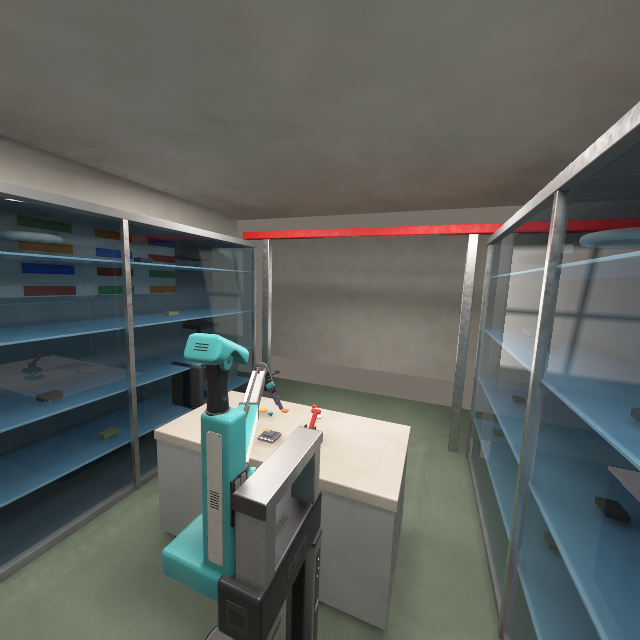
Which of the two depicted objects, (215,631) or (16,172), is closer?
(215,631)

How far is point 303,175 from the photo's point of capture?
289.2 cm

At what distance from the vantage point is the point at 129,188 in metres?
3.21

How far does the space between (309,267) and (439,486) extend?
5.23 metres

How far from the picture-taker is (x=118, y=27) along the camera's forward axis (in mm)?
1240

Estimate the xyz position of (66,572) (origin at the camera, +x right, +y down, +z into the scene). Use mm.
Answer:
(-1667, 1660, 1923)

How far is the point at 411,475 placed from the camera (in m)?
3.02

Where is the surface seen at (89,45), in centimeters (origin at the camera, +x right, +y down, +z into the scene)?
(-105.9, -126.1, 134.3)

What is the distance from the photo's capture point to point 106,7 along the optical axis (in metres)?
1.15

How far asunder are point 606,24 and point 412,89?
29.92 inches

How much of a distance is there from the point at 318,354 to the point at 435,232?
451.0 centimetres

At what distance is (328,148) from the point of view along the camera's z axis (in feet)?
7.52

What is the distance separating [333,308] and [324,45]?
5.68 metres

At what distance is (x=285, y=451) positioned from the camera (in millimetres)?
1011

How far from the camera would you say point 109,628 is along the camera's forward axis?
1.63 m

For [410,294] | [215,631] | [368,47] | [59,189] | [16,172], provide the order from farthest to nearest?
1. [410,294]
2. [59,189]
3. [16,172]
4. [215,631]
5. [368,47]

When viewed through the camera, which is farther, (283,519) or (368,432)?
(368,432)

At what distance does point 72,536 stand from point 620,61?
4348 millimetres

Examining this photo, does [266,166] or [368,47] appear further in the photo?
[266,166]

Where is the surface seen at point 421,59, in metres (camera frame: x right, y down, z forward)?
(0.471, -1.210, 1.358)

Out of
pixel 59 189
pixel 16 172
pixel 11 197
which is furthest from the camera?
pixel 59 189

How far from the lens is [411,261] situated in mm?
6144

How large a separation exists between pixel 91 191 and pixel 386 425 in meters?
3.51
